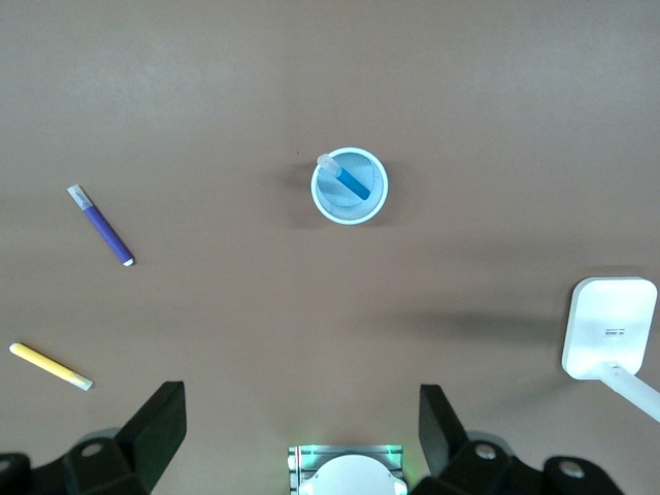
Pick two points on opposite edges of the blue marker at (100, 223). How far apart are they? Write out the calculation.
Physical size ≈ 13.5 cm
Edges: (72, 186), (131, 264)
Size in the image = sqrt((131 - 72)^2 + (264 - 186)^2) = 98 px
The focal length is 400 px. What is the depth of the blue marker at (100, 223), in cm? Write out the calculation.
Depth = focal length * physical size / size in the image = 400 * 13.5 / 98 = 55.1 cm
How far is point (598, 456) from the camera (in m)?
0.684
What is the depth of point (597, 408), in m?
0.659
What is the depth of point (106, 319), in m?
0.615
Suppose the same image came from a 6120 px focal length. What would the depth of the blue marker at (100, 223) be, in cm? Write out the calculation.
Depth = focal length * physical size / size in the image = 6120 * 13.5 / 98 = 843.1 cm
